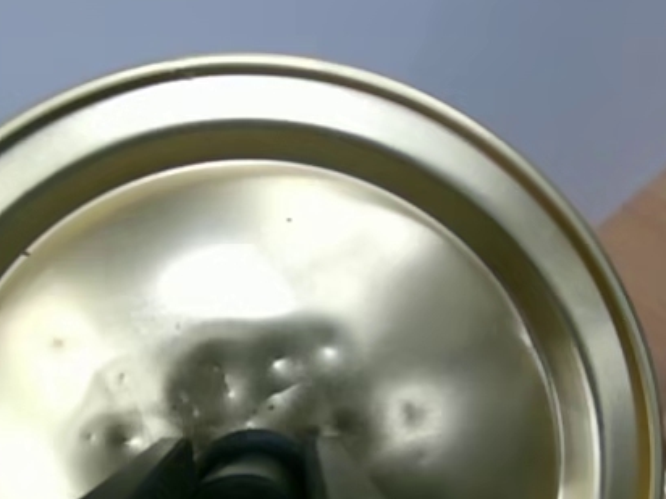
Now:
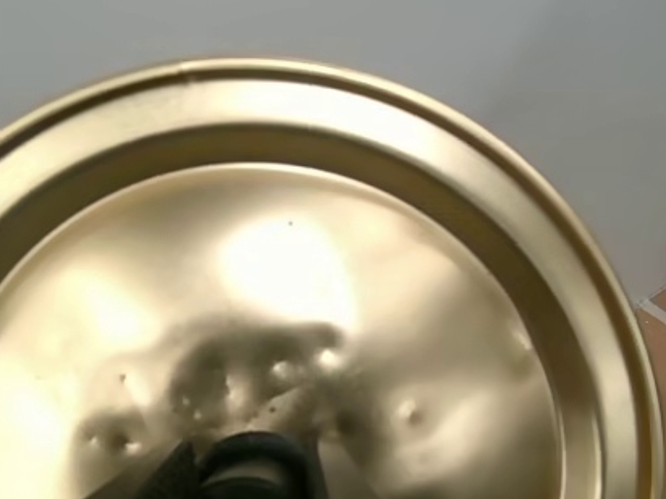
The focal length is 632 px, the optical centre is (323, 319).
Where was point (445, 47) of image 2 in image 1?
out of view
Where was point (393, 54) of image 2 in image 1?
out of view
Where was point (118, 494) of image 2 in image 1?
on the gripper
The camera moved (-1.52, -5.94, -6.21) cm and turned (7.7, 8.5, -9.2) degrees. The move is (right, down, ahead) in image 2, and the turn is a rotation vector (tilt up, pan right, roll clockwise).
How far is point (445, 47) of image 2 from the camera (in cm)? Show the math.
In image 1: out of view, so can't triangulate
Depth by eye ≈ 32.9 cm
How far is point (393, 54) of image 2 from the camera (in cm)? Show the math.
In image 1: out of view, so can't triangulate
Depth by eye ≈ 31.4 cm
